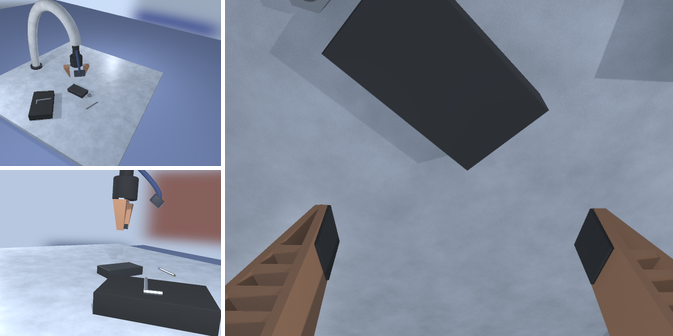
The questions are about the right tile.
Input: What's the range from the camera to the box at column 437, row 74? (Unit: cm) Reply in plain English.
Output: The estimated depth of the box at column 437, row 74 from the camera is 19.5 cm.
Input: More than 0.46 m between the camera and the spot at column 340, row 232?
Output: no
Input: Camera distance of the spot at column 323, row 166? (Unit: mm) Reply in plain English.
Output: The camera is separated from the spot at column 323, row 166 by 267 mm.
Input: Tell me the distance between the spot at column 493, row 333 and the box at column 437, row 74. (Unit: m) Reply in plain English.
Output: The distance separating the spot at column 493, row 333 and the box at column 437, row 74 is roughly 0.400 m.
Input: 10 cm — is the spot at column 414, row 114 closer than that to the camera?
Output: no
